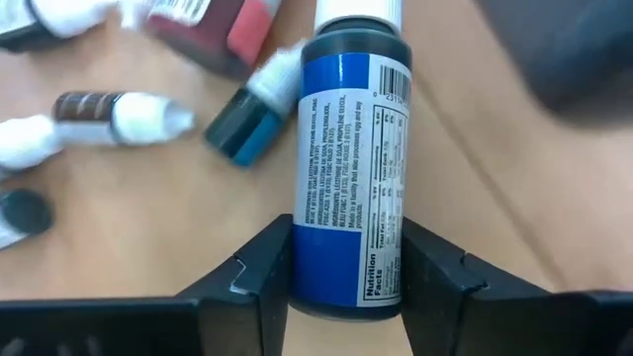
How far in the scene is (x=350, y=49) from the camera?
0.085 metres

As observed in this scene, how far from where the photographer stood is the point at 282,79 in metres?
0.104

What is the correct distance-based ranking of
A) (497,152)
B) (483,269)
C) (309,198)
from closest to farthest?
(483,269) → (309,198) → (497,152)

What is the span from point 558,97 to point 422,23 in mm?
52

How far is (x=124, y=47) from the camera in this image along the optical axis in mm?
127

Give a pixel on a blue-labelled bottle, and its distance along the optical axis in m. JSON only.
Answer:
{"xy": [351, 148], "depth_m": 0.083}

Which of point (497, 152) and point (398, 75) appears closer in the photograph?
point (398, 75)

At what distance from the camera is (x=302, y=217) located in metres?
0.089

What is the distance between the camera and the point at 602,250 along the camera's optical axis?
104 millimetres

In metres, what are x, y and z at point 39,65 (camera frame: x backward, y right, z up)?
(-0.130, -0.112, 0.046)

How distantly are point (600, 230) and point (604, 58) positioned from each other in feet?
0.181

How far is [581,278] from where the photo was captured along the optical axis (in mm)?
104

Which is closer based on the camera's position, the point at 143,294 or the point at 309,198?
the point at 309,198

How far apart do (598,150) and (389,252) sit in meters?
0.084

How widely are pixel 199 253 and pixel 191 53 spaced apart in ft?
0.234

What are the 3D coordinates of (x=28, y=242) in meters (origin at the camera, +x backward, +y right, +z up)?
(-0.124, -0.112, -0.025)

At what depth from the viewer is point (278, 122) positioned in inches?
4.24

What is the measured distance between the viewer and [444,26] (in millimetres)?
115
